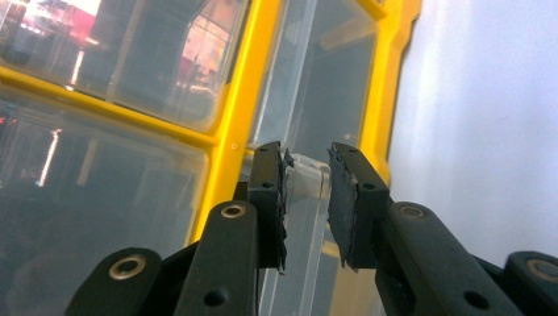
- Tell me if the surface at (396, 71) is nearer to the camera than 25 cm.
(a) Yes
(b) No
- (a) Yes
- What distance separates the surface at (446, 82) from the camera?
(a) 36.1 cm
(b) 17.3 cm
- (b) 17.3 cm
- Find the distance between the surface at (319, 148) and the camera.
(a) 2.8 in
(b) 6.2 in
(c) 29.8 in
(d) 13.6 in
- (b) 6.2 in
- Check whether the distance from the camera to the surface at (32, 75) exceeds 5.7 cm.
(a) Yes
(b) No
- (a) Yes
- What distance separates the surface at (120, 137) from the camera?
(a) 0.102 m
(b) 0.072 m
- (a) 0.102 m
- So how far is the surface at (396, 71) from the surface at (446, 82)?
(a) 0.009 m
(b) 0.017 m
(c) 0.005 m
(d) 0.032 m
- (d) 0.032 m
